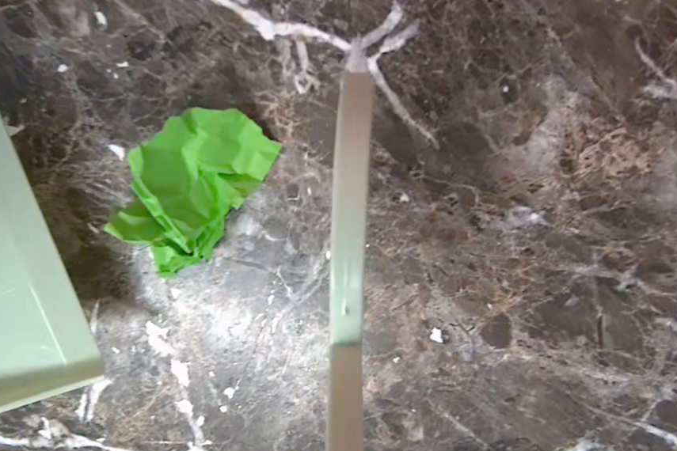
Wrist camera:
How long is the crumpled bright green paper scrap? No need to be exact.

That's around 75 millimetres.

